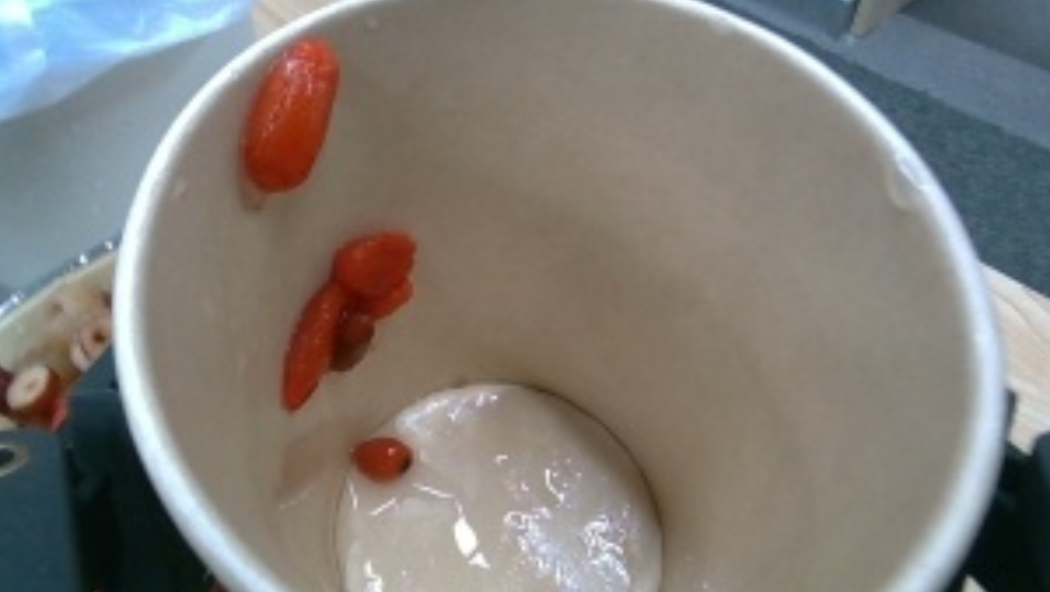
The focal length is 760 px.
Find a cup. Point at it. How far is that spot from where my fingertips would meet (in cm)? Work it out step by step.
Where the fingertips would meet: at (492, 296), depth ~ 11.2 cm
Cup: at (670, 183), depth ~ 11.0 cm
Forward = object depth - fingertip depth = 11.0 - 11.2 = -0.2 cm
Right of the fingertips ~ 2.5 cm
Down from the fingertips ~ -1.6 cm
Straight-line distance = sqrt(forward**2 + right**2 + down**2) = sqrt((-0.2)**2 + 2.5**2 + (-1.6)**2) = 3.0 cm
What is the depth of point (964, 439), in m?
0.063
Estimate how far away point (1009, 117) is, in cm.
128.9
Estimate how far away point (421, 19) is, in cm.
9.3
